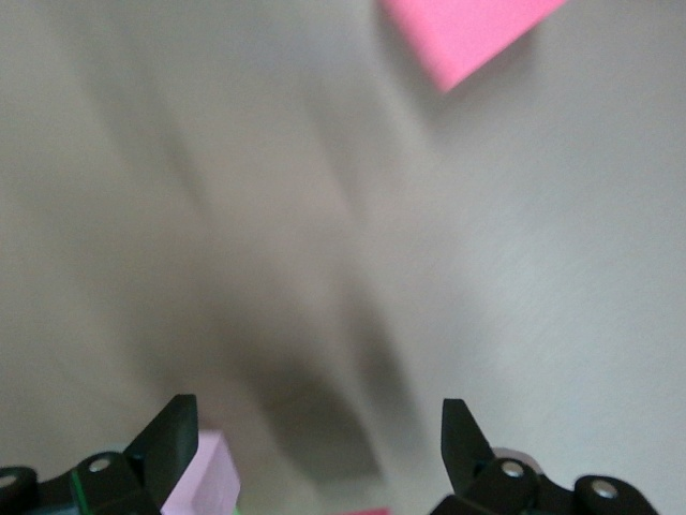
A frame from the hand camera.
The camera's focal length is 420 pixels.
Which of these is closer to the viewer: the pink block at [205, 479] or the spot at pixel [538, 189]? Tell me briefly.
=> the spot at pixel [538, 189]
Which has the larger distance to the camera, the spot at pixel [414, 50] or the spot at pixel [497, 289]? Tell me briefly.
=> The spot at pixel [497, 289] is further.
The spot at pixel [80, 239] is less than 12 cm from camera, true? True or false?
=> false
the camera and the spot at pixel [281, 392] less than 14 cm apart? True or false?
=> false
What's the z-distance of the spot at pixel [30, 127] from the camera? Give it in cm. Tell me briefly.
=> I'd estimate 25.7 cm.
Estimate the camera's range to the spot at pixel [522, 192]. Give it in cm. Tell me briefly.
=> That's 23.9 cm.
